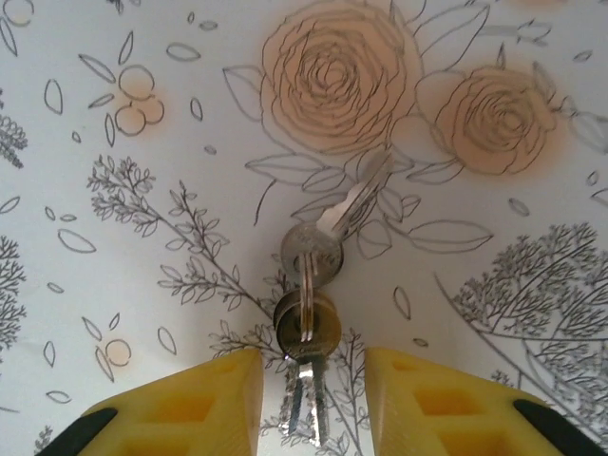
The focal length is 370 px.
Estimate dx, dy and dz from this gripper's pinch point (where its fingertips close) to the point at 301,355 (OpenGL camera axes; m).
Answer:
(-0.003, 0.002, 0.000)

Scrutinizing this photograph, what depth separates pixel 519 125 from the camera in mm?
91

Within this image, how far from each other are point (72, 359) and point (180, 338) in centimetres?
3.2

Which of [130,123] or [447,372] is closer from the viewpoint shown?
[447,372]

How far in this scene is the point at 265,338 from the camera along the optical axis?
0.098 metres

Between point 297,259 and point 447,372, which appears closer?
point 447,372

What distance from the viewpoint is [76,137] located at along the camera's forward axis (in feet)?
0.321

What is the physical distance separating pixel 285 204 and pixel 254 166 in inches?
0.50

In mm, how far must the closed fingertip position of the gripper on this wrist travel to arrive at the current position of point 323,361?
3

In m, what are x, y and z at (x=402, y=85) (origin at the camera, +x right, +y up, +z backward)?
(0.024, 0.036, -0.092)

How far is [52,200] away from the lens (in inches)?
3.90

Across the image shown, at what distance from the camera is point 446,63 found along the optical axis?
91 millimetres

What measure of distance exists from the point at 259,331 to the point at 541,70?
0.097 m

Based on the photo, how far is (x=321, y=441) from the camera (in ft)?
0.321

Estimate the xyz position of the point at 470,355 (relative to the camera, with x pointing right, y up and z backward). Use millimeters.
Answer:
(42, -33, -95)

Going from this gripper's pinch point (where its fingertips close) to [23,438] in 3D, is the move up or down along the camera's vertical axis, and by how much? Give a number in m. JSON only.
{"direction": "down", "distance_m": 0.024}

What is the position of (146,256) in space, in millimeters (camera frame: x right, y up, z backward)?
(-43, -7, -98)

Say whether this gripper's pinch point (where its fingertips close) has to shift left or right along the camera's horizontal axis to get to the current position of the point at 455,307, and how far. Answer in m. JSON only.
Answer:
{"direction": "right", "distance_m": 0.036}

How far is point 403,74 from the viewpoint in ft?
0.302

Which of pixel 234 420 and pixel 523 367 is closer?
pixel 234 420

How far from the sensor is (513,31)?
0.090m

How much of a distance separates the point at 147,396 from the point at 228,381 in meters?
0.015

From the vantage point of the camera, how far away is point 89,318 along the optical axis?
0.100 m

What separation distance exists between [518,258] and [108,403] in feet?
0.314

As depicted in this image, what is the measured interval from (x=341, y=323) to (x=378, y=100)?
5.8 centimetres
